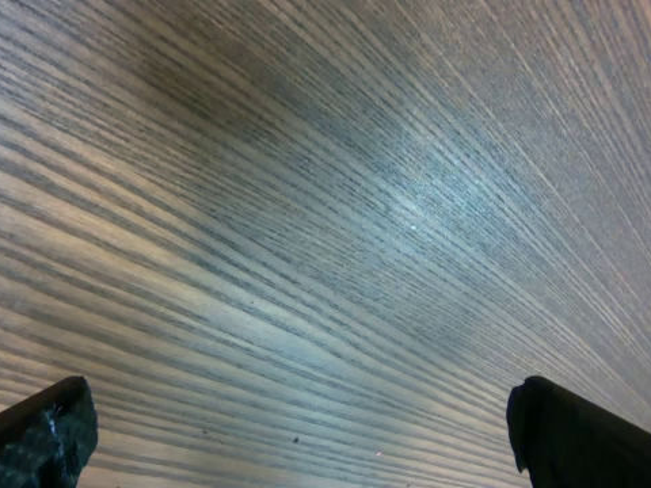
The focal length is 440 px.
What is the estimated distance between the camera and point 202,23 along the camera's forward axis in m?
0.092

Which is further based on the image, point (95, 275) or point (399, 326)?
point (399, 326)

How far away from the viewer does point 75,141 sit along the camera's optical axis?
0.097 m

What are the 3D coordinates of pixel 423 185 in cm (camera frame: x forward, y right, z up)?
(13.6, 3.0, 1.8)

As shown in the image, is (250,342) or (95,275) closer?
(95,275)

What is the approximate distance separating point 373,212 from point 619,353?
0.668 feet

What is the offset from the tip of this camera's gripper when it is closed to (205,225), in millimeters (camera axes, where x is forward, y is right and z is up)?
(25, -28, 39)

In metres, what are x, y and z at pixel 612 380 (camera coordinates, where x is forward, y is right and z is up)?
(0.272, 0.175, -0.083)

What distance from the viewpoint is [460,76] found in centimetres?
11.9

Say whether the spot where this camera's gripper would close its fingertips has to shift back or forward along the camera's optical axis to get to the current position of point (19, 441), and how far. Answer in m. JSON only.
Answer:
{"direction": "back", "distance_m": 0.025}

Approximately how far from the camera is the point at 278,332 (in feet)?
0.504

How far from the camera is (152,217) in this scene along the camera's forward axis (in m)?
0.114

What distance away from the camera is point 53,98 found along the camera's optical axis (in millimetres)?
91

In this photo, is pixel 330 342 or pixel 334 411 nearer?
pixel 330 342

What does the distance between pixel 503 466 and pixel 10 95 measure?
337mm

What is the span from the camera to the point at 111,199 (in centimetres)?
10.7

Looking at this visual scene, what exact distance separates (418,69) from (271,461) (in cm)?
17.8

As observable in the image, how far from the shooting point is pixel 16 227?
10.3 cm

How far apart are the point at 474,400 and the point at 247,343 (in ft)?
0.454

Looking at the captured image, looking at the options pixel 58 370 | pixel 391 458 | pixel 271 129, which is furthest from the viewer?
pixel 391 458

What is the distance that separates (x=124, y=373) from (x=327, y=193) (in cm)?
8.9

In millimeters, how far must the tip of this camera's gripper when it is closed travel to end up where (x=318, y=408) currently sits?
101

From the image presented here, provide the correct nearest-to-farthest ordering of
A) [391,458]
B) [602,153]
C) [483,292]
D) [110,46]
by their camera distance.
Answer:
[110,46] → [602,153] → [483,292] → [391,458]

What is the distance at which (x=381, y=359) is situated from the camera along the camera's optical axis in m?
0.183

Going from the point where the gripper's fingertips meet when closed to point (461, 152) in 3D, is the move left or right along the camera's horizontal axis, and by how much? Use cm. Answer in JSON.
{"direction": "right", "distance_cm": 4.6}

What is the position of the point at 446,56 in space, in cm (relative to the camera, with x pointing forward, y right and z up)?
(11.4, 3.1, 4.8)
